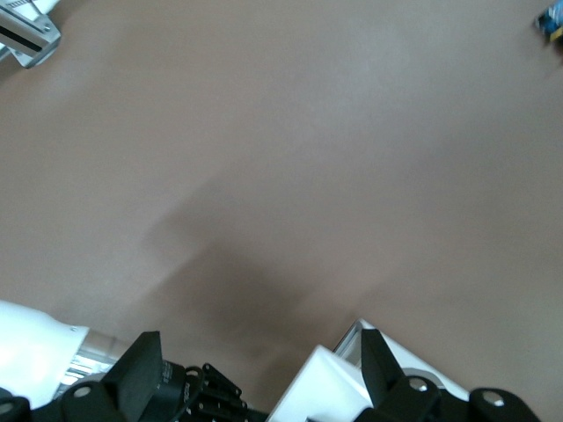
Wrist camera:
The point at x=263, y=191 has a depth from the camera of 54 centimetres.
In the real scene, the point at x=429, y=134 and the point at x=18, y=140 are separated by 65 centimetres, point to point.
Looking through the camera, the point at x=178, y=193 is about 54 centimetres away.
